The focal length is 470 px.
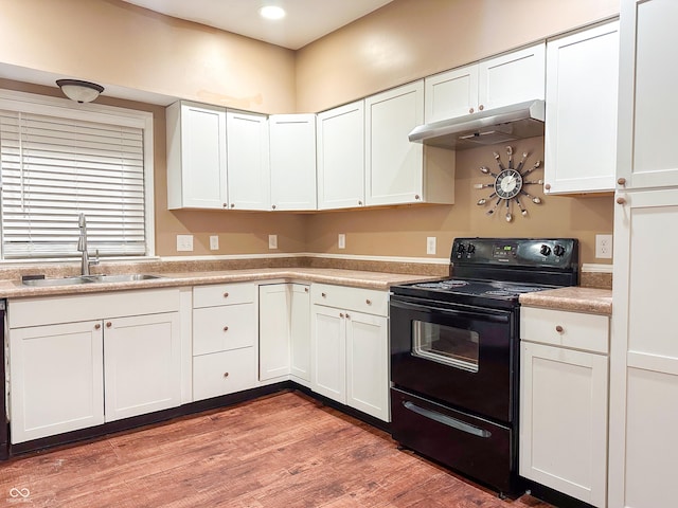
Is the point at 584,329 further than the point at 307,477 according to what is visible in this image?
No

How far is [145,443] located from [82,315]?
793mm

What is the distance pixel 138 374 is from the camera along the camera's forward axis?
2.79 metres

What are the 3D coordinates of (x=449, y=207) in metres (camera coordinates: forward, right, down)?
(2.99, 0.70, -0.29)

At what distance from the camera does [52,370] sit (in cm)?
250

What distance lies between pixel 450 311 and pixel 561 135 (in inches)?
37.7

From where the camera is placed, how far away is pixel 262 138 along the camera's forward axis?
3.64 m

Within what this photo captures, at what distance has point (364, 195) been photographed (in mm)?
3240

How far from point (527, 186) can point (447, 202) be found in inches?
20.0

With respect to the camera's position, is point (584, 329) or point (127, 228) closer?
point (584, 329)

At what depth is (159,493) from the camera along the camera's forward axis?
2125 mm

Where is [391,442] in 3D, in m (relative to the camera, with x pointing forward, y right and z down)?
(2.62, 0.29, 1.05)

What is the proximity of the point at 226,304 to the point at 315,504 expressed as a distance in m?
1.49

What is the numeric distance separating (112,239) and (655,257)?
314 cm

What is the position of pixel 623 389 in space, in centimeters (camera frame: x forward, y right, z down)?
(175, 105, 50)

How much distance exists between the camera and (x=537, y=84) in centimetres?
228

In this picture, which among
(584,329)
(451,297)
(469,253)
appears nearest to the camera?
(584,329)

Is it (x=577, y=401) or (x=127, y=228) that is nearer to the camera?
(x=577, y=401)

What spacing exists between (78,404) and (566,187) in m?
2.75

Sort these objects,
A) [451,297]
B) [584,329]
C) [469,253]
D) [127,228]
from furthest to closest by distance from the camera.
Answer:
[127,228], [469,253], [451,297], [584,329]

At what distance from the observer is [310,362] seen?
3.25m

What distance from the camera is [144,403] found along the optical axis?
282 cm

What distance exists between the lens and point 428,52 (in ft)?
9.28
